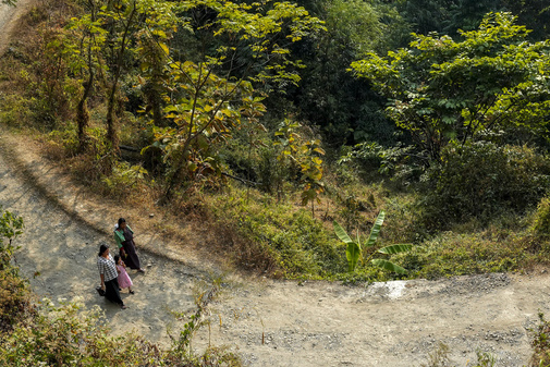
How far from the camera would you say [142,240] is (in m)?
12.0

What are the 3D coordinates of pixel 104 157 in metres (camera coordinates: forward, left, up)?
(13.90, 3.97, 0.55)

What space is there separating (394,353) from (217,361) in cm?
293

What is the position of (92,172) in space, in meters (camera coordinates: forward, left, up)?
(13.81, 4.23, 0.19)

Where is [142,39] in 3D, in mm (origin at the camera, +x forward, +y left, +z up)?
(14059, 3051, 3290)

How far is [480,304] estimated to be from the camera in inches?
388

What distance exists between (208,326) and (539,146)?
14450 mm

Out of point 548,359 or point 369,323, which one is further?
point 369,323

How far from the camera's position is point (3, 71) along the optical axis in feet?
57.6

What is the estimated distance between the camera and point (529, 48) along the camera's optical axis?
51.2 ft

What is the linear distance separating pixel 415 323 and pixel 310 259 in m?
3.00

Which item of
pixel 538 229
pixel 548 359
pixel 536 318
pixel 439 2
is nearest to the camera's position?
pixel 548 359

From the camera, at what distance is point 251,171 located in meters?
16.3

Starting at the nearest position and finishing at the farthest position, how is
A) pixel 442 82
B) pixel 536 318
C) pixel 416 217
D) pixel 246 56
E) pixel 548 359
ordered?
pixel 548 359
pixel 536 318
pixel 416 217
pixel 442 82
pixel 246 56

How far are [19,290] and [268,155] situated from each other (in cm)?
797

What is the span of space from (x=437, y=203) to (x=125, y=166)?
773cm

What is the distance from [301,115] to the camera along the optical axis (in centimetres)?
2099

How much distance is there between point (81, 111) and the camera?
14709mm

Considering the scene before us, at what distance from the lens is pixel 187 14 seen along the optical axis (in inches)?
921

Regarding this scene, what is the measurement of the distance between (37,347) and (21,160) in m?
9.05

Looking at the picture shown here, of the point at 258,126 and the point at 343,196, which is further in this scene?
the point at 258,126

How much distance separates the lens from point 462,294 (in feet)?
33.9
